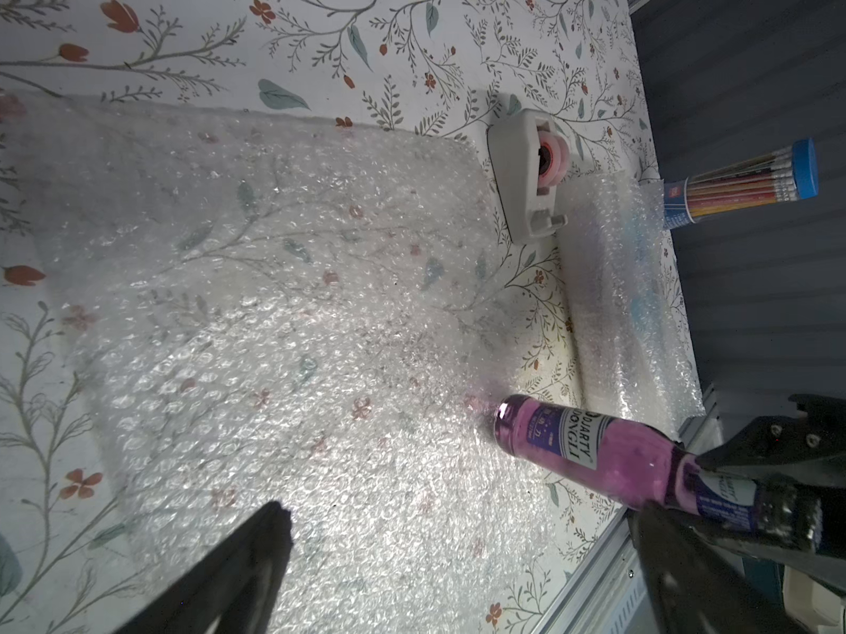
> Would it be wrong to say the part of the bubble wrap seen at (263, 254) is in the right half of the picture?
yes
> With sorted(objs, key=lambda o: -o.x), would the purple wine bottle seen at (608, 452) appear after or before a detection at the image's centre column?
before
